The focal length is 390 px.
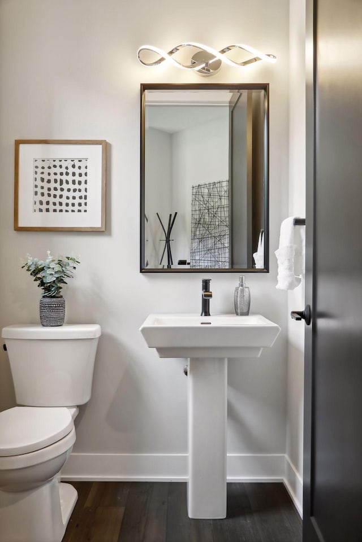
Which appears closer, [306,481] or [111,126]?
[306,481]

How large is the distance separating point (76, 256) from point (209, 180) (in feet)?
2.57

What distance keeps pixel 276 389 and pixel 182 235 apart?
93cm

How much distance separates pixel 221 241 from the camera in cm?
201

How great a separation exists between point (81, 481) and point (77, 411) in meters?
0.42

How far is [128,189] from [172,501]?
151cm

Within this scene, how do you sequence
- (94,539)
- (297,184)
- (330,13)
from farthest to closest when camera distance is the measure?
(297,184)
(94,539)
(330,13)

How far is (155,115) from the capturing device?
2.00 meters

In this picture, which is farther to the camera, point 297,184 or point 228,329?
point 297,184

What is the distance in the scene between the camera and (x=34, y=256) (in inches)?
79.8

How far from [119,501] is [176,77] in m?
2.07

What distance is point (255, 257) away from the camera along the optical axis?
6.56 ft

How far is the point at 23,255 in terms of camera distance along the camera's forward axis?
202cm

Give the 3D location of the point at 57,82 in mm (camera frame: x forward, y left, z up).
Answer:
(2006, 626, 960)

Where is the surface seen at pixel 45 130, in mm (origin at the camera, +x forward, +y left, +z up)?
(2010, 691, 720)

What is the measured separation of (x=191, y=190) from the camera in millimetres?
2008

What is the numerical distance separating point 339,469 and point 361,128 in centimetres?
82

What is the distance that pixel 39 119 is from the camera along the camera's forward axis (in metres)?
2.01

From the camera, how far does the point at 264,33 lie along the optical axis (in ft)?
6.55

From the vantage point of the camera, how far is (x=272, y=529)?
161 cm

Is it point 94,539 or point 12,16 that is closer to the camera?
point 94,539

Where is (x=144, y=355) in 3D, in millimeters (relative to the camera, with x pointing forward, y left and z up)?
(2037, 189, -437)

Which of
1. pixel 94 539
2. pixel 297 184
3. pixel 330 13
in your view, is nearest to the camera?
pixel 330 13
